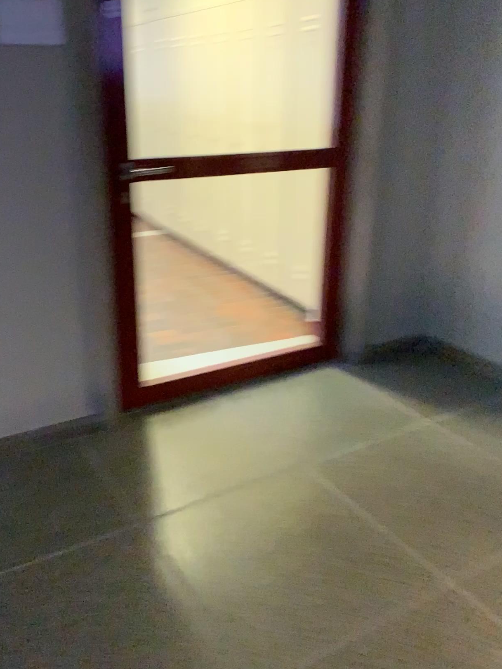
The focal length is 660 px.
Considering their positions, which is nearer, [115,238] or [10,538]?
[10,538]

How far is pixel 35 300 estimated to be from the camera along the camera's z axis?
2.46 metres

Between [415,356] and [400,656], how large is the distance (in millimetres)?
2008

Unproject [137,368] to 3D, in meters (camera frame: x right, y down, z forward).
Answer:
(-0.52, 0.16, 3.02)

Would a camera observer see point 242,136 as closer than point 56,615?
No

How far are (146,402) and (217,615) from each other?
1272 mm

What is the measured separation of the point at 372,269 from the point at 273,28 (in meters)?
1.77

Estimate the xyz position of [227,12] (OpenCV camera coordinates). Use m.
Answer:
(-0.17, -2.27, 4.55)

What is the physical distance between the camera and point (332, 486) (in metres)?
2.42

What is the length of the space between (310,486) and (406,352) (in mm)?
1378

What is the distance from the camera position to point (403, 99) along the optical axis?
311cm

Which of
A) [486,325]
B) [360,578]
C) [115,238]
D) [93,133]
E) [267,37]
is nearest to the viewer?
[360,578]

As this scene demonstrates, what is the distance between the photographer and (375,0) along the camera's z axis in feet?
9.24

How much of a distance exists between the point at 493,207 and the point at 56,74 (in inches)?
82.8

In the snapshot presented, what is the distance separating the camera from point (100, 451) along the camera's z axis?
2.61 m

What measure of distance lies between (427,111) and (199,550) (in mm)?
2344

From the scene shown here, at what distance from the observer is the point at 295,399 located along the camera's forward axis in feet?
10.1

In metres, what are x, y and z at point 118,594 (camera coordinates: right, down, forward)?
(-0.38, 0.74, 1.89)

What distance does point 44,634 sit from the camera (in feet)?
5.76

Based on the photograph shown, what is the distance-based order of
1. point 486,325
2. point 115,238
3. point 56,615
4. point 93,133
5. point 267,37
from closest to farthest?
1. point 56,615
2. point 93,133
3. point 115,238
4. point 486,325
5. point 267,37

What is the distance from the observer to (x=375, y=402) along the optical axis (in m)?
3.06

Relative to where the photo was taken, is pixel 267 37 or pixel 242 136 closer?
pixel 267 37

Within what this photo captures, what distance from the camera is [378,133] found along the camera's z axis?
3.03 m
